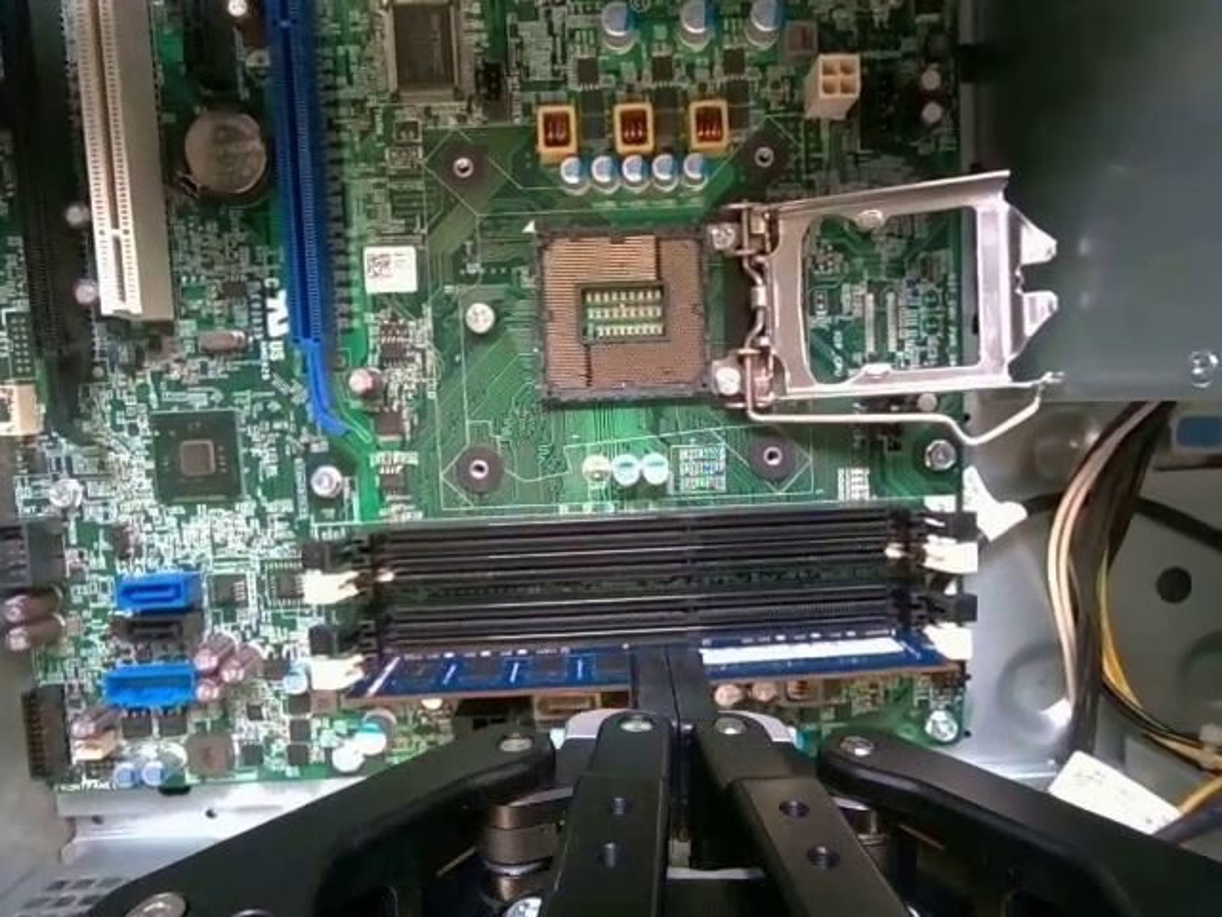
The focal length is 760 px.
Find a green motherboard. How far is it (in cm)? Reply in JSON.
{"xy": [478, 438], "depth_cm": 19.2}
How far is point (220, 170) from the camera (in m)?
0.18
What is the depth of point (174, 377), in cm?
18.9
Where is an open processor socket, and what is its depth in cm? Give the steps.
Pixel: (615, 310)
Opposite edges: (621, 233), (625, 397)
Span in the image = √((625 − 621)² + (397 − 233)²) = 164 px
True span ≈ 4.1 cm
Distance = focal length × true span ÷ span in the image = 760 × 4.1 ÷ 164 = 19.0 cm
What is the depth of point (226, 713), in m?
0.20
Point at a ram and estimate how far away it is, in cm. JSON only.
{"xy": [499, 675], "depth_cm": 17.3}
